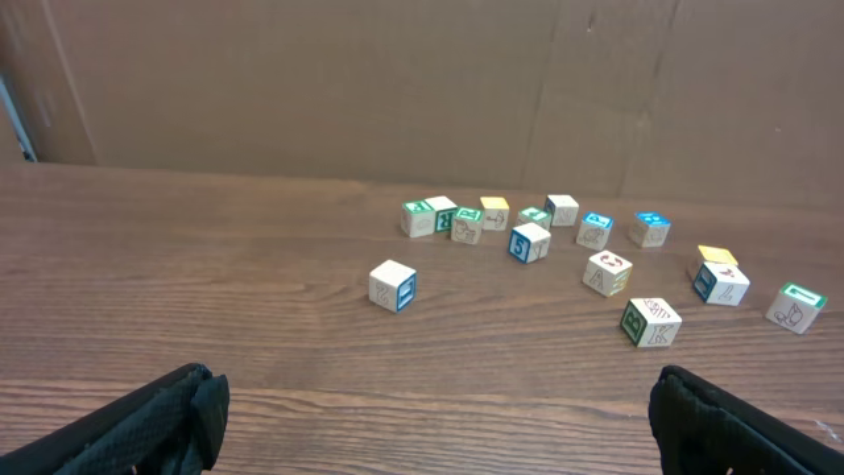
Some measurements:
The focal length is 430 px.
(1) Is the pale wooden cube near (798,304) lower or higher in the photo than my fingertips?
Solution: higher
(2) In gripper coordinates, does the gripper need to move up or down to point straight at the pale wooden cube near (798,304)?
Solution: down
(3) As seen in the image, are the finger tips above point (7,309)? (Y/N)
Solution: N
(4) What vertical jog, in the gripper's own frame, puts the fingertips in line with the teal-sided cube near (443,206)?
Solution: 11.0 cm down
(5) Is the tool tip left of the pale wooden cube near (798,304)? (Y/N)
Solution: Y
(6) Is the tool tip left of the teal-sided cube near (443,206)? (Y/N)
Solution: Y
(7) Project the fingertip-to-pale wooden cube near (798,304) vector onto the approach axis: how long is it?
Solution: about 24.4 cm
